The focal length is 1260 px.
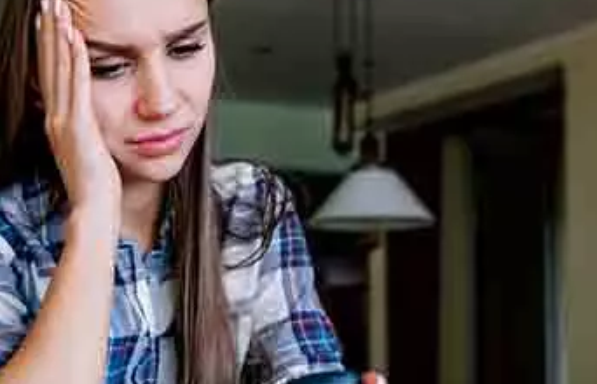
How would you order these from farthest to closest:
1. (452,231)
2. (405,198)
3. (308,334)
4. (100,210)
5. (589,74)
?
1. (452,231)
2. (589,74)
3. (405,198)
4. (308,334)
5. (100,210)

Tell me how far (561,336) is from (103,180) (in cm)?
572

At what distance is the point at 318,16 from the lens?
478 cm

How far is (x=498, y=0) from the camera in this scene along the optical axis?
4.54m

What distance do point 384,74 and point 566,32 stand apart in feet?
3.88

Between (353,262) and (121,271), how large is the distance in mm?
6966

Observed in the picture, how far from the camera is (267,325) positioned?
1035 mm

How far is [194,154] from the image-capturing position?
100 centimetres

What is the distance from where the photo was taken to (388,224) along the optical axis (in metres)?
4.00

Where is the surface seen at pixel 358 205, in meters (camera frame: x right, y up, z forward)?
(0.18, -0.04, 3.86)

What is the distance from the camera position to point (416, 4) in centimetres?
458

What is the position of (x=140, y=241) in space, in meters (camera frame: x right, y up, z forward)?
(-0.13, -0.04, 1.00)

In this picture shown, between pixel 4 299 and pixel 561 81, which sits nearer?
pixel 4 299

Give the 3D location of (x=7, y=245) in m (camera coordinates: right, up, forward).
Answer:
(-0.21, -0.04, 0.91)

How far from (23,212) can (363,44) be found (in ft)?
14.6

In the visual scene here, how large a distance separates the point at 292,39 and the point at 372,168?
1.43m

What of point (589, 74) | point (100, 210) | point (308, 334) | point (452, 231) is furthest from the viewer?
point (452, 231)

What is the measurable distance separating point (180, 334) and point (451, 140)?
5908 millimetres

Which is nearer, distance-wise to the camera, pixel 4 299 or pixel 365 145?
pixel 4 299

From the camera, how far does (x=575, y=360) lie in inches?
200

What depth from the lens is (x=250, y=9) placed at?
15.3ft

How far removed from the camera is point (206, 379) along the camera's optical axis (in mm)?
964

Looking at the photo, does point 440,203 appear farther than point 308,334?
Yes
